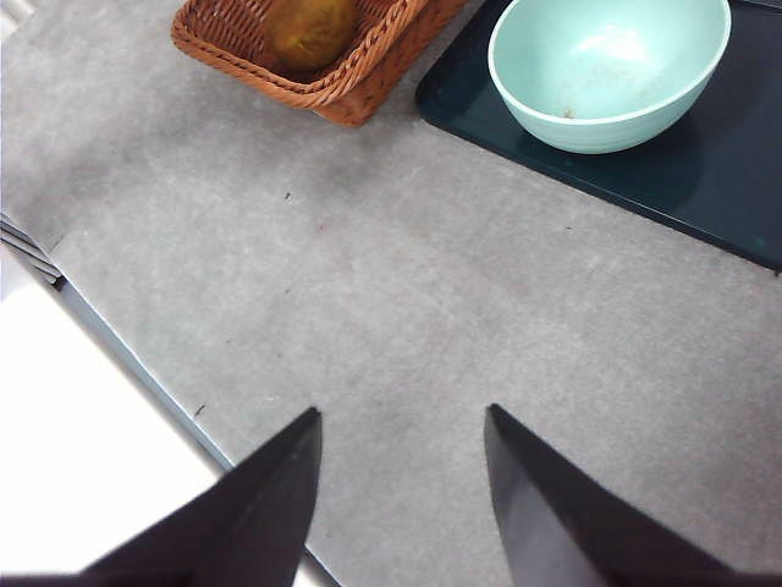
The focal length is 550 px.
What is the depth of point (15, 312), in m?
0.437
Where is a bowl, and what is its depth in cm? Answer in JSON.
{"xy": [595, 76], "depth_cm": 34.8}
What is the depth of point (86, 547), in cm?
33.0
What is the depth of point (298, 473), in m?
0.101
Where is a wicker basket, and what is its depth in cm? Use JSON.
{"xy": [218, 31], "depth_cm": 44.5}
